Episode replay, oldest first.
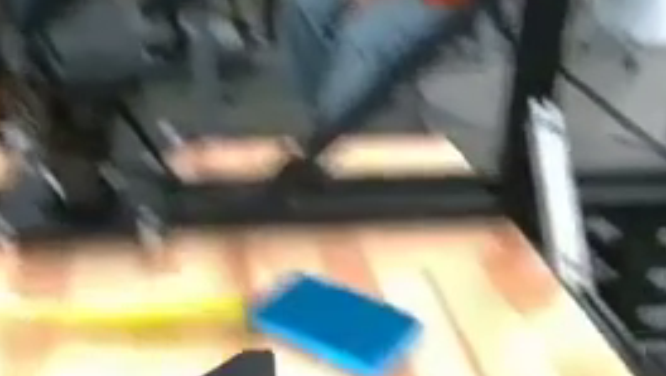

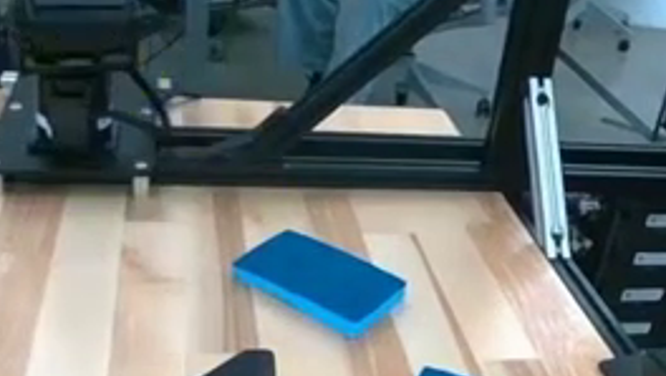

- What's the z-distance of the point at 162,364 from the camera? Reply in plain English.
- The distance from the camera to the point at 162,364 comes out to 47.3 centimetres.
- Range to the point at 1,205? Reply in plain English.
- Measured from the camera, the point at 1,205 is 61.8 centimetres away.
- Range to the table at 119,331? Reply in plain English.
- In camera coordinates, the table at 119,331 has a depth of 49.9 centimetres.
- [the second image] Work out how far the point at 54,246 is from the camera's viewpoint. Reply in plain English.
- The point at 54,246 is at a depth of 57.6 centimetres.
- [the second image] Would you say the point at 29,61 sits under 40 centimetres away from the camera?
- No
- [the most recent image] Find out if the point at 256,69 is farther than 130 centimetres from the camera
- Yes
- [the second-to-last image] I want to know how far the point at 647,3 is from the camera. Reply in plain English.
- The distance from the camera to the point at 647,3 comes out to 362.0 centimetres.
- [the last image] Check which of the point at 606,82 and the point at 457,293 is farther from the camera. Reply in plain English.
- Of the two, the point at 606,82 and the point at 457,293, the farther is the point at 606,82.
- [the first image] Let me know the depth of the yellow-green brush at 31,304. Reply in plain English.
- The yellow-green brush at 31,304 sits 56.7 centimetres from the camera.
